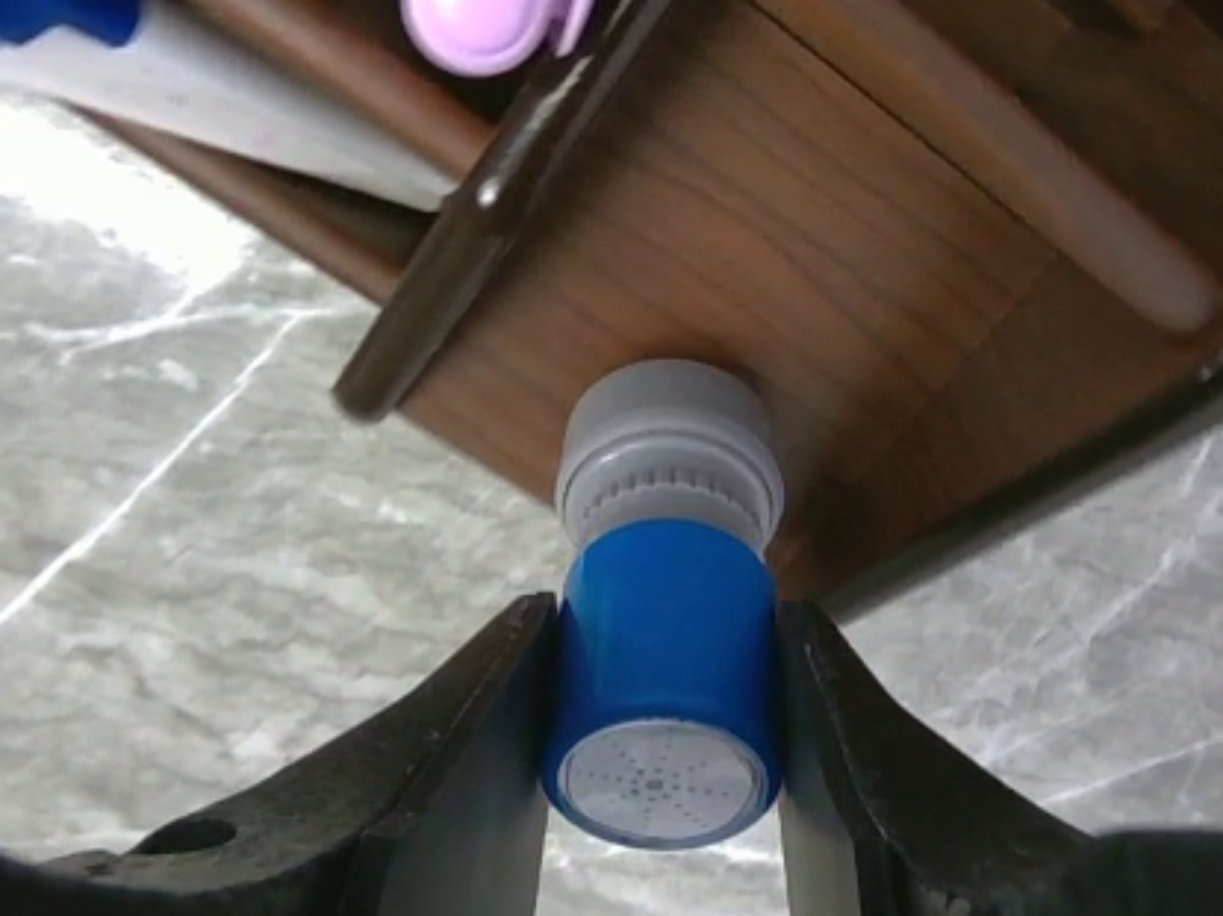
2.4 inches wide hole, the blue-capped marker near <661, 755> pass or not
Options: Yes | No
Answer: Yes
Report the depth value at the blue-capped marker near <661, 755>.
Options: 23.5 inches | 10.7 inches | 51.5 inches | 4.9 inches
Answer: 4.9 inches
